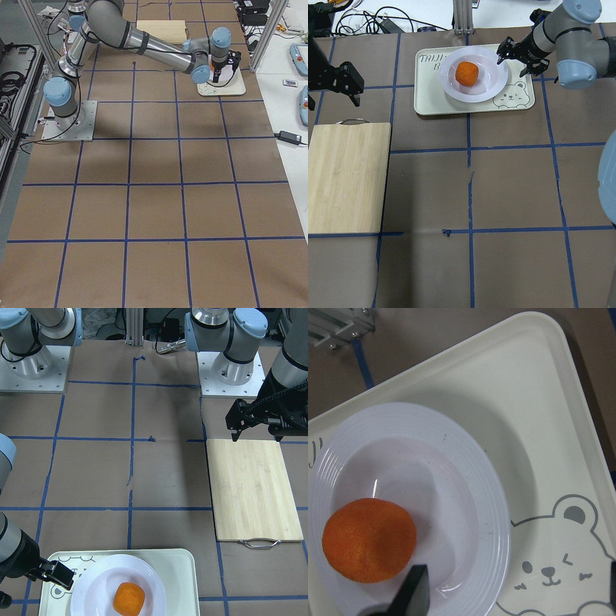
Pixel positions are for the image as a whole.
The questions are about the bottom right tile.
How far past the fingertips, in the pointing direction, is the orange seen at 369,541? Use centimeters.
7.6 centimeters in the pointing direction.
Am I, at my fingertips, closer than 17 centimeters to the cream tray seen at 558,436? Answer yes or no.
yes
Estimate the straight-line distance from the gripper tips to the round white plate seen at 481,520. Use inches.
3.6 inches from the fingertips.
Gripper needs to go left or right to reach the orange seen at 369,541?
Left.
